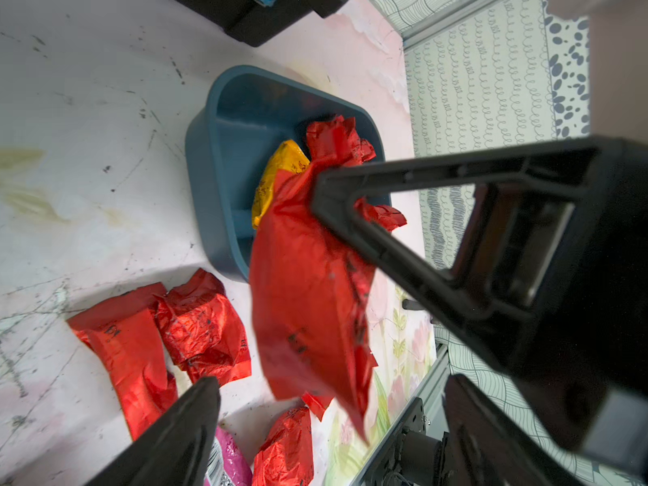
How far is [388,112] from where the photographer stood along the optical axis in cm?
52.9

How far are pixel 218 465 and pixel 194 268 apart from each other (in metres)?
0.138

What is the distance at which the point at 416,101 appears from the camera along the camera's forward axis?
68.8 centimetres

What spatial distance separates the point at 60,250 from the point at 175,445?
157 mm

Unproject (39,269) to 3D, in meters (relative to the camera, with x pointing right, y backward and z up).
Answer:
(-0.161, -0.160, -0.014)

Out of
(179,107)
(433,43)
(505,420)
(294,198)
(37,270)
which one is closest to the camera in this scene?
(505,420)

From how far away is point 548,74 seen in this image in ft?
1.695

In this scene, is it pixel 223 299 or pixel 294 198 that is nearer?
pixel 294 198

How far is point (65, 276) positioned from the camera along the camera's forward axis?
0.168 m

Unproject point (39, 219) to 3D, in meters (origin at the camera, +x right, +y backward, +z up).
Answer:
(-0.163, -0.161, 0.013)

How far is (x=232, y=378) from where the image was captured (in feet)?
0.710

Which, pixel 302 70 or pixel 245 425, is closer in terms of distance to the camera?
pixel 245 425

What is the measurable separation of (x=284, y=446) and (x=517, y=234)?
24.5cm

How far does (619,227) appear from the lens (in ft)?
0.218

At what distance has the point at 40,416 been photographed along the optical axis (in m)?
0.157

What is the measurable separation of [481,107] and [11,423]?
780 millimetres

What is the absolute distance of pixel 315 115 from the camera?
297 millimetres
